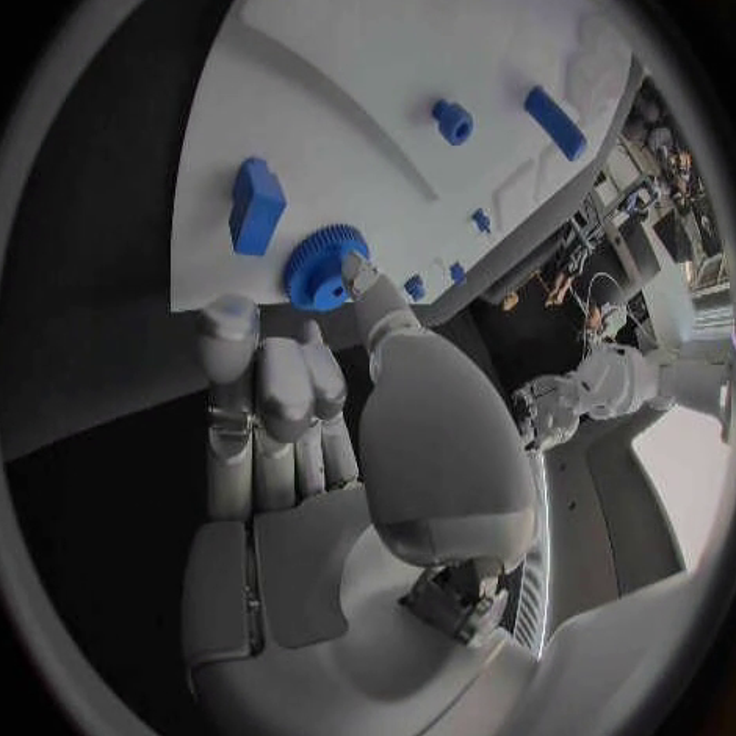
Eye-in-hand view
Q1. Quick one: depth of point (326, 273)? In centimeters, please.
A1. 11.7 cm

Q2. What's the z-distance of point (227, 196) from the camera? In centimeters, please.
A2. 6.4 cm

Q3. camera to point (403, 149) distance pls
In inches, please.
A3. 3.4 in

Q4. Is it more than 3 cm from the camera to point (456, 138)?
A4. Yes

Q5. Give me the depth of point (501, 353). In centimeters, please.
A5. 250.8 cm

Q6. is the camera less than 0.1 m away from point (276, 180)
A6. Yes

